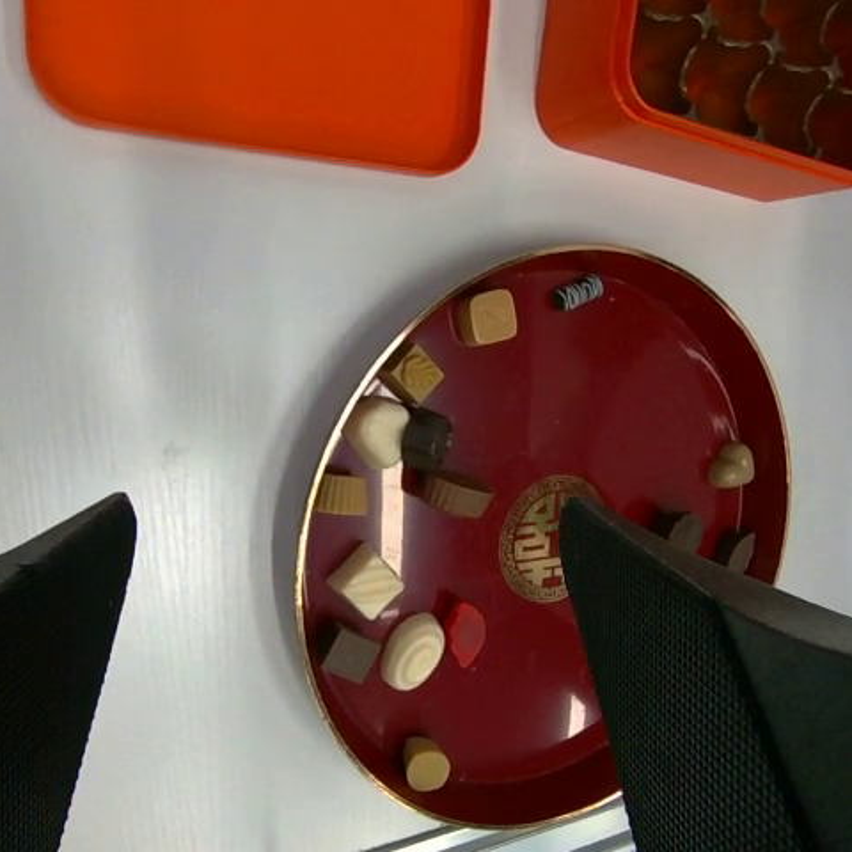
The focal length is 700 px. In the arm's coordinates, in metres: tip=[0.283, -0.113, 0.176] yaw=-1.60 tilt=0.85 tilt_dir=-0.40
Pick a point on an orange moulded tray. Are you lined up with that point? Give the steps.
Orange moulded tray: pixel (370, 84)
Going straight down, the gripper lands at: (207, 437)
Offset right in the image ≈ 0.073 m
Offset up in the image ≈ 0.151 m
Image right, in the arm's axes = (cos(yaw), sin(yaw)) = (cos(-1.60), sin(-1.60)) = (-0.029, -1.000)
Image up, in the arm's axes = (-sin(yaw), cos(yaw)) = (1.000, -0.029)
Move = offset right × image right + offset up × image up = 0.073 × (-0.029, -1.000) + 0.151 × (1.000, -0.029) = (0.149, -0.077) m
New position = tip + move = (0.283, -0.113) + (0.149, -0.077) = (0.432, -0.190) m
Length of the move = √(0.149² + (-0.077)²) = 0.168 m
Lined up (within 0.02 m)? 0.168 ≥ 0.02, so no
